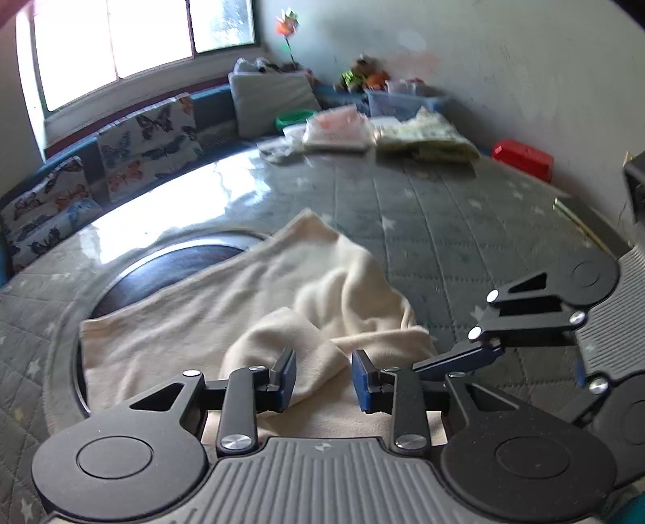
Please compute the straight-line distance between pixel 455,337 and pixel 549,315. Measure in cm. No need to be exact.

10 centimeters

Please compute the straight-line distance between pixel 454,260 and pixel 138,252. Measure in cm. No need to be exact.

37 centimeters

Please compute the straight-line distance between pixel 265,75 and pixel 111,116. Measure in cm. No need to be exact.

111 centimeters

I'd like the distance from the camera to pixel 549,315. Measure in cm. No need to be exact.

12 centimeters

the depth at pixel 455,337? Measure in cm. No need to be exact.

21 centimeters

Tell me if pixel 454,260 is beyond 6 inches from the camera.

yes

